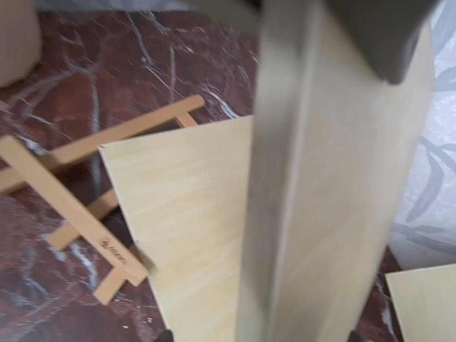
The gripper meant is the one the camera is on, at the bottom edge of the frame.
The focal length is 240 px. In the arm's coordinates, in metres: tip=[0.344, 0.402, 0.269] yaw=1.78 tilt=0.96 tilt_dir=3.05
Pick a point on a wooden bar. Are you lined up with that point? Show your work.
Wooden bar: pixel (9, 148)
Going straight down, the gripper lands at: (179, 328)
Error right in the picture ≈ -0.198 m
Error up in the picture ≈ 0.154 m
Picture right, in the arm's axes = (cos(yaw), sin(yaw)) = (cos(1.78), sin(1.78)) = (-0.208, 0.978)
Picture up, in the arm's axes = (-sin(yaw), cos(yaw)) = (-0.978, -0.208)
Move = error right · picture right + error up · picture up = -0.198 · (-0.208, 0.978) + 0.154 · (-0.978, -0.208) = (-0.109, -0.226) m
Target = tip + move = (0.344, 0.402) + (-0.109, -0.226) = (0.235, 0.176) m
Length of the move = √((-0.109)² + (-0.226)²) = 0.251 m
Lined up (within 0.02 m)? 0.251 ≥ 0.02, so no
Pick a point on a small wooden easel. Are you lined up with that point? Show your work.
Small wooden easel: pixel (31, 170)
Going straight down, the gripper lands at: (179, 328)
Error right in the picture ≈ -0.175 m
Error up in the picture ≈ 0.136 m
Picture right, in the arm's axes = (cos(yaw), sin(yaw)) = (cos(1.78), sin(1.78)) = (-0.208, 0.978)
Picture up, in the arm's axes = (-sin(yaw), cos(yaw)) = (-0.978, -0.208)
Move = error right · picture right + error up · picture up = -0.175 · (-0.208, 0.978) + 0.136 · (-0.978, -0.208) = (-0.097, -0.199) m
Target = tip + move = (0.344, 0.402) + (-0.097, -0.199) = (0.247, 0.203) m
Length of the move = √((-0.097)² + (-0.199)²) = 0.221 m
Lined up (within 0.02 m)? 0.221 ≥ 0.02, so no
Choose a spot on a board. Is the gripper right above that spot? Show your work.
Board: pixel (178, 173)
Going straight down, the gripper lands at: (179, 328)
Error right in the picture ≈ -0.034 m
Error up in the picture ≈ 0.172 m
Picture right, in the arm's axes = (cos(yaw), sin(yaw)) = (cos(1.78), sin(1.78)) = (-0.208, 0.978)
Picture up, in the arm's axes = (-sin(yaw), cos(yaw)) = (-0.978, -0.208)
Move = error right · picture right + error up · picture up = -0.034 · (-0.208, 0.978) + 0.172 · (-0.978, -0.208) = (-0.161, -0.069) m
Target = tip + move = (0.344, 0.402) + (-0.161, -0.069) = (0.183, 0.333) m
Length of the move = √((-0.161)² + (-0.069)²) = 0.175 m
Lined up (within 0.02 m)? 0.175 ≥ 0.02, so no
